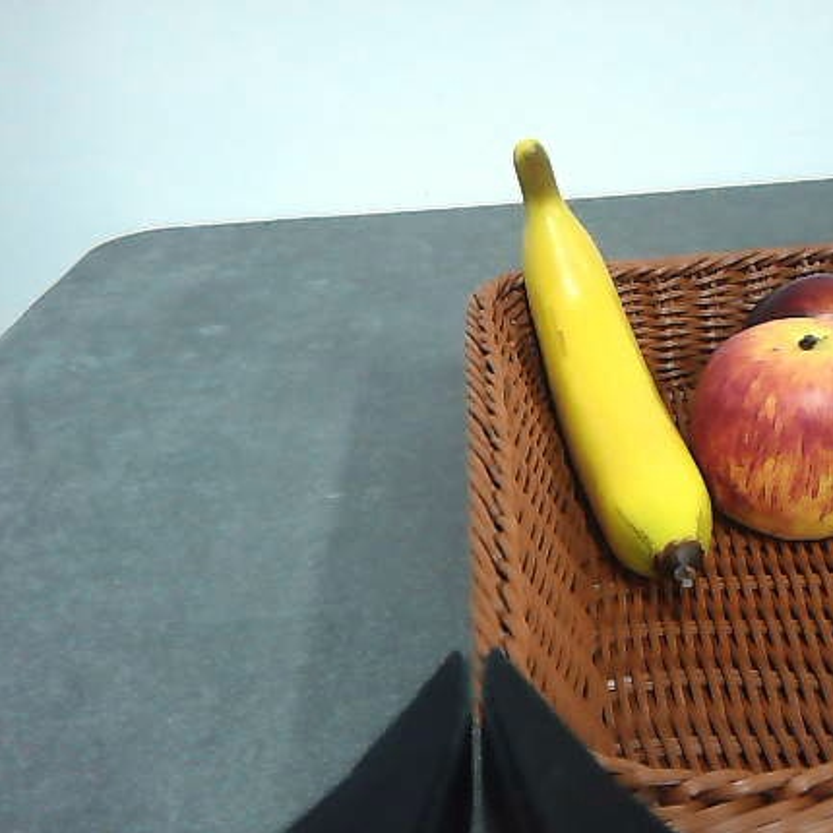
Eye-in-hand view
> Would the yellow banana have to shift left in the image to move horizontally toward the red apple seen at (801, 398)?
No.
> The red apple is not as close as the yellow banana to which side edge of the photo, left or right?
Left.
